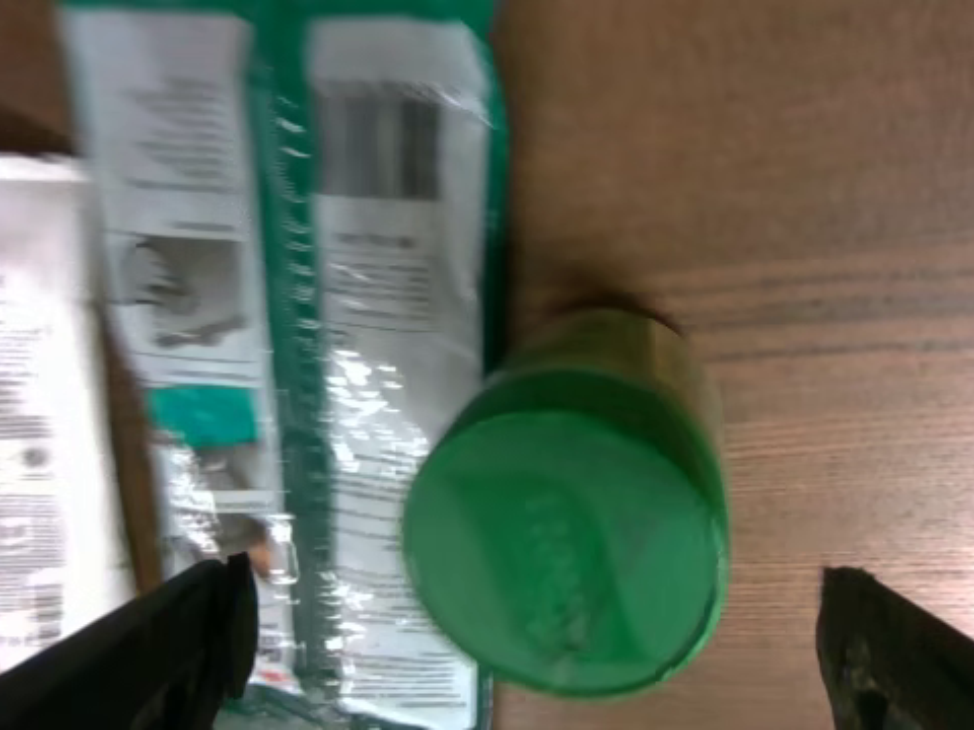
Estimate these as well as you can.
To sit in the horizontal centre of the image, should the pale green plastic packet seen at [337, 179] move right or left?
right

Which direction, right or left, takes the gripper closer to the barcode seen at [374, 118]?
left

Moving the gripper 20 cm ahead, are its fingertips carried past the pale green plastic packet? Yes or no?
yes

